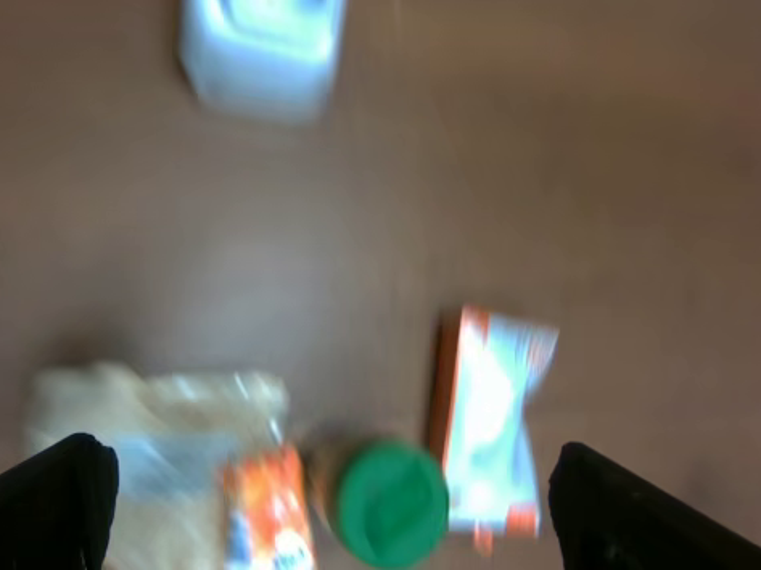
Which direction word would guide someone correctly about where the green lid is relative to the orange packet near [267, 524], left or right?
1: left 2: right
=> 2
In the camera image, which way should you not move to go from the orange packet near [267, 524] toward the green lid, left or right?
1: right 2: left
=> 2
